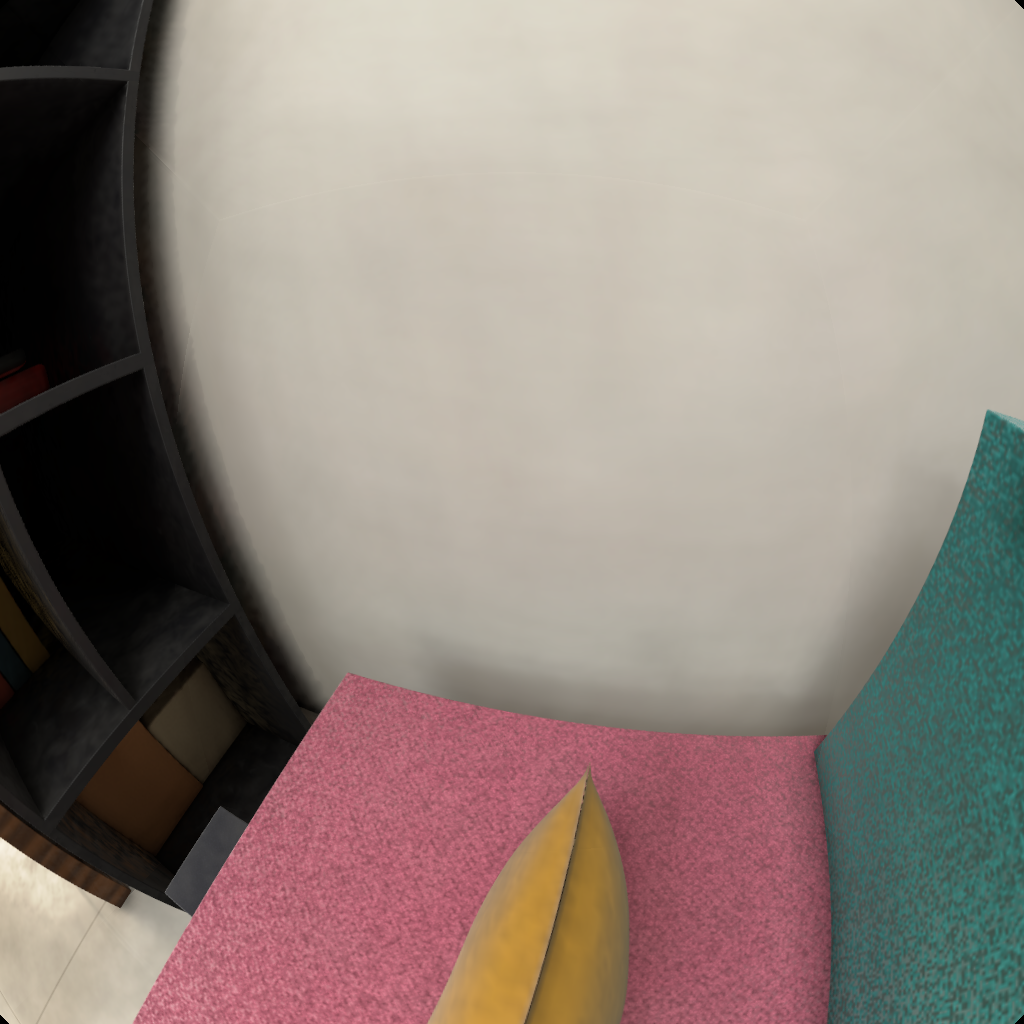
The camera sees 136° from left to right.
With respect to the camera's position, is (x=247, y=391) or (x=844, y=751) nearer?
(x=844, y=751)

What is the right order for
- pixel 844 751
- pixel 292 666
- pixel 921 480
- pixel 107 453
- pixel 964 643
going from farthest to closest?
pixel 292 666 > pixel 107 453 > pixel 921 480 > pixel 844 751 > pixel 964 643

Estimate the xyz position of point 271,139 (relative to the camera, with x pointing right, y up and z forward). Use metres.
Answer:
(-0.249, 0.385, 0.279)

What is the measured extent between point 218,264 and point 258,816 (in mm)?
580

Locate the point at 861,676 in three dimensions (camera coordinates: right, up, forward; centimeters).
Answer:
(46.7, -22.0, 41.6)

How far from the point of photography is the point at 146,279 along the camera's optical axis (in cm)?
39.4

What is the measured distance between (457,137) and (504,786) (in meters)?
0.546

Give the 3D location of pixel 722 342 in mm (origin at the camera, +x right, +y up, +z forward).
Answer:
(168, 135, 299)

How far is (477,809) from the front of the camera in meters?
0.298

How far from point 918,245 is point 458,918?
2.100ft

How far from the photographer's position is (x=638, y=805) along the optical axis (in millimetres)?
289

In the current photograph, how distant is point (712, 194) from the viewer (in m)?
0.241

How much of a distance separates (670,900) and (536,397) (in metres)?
0.425

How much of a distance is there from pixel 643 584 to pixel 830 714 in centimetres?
39.5

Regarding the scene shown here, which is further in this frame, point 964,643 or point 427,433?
point 427,433

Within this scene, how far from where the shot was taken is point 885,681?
216 millimetres

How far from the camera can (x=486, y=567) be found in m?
0.475

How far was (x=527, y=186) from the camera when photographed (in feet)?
0.900

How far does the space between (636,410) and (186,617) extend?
65.3 cm

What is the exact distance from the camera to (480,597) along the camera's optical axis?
0.500m

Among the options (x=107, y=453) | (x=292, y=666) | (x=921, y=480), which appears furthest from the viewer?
(x=292, y=666)

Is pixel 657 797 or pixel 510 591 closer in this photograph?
pixel 657 797

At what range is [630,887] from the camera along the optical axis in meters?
0.227
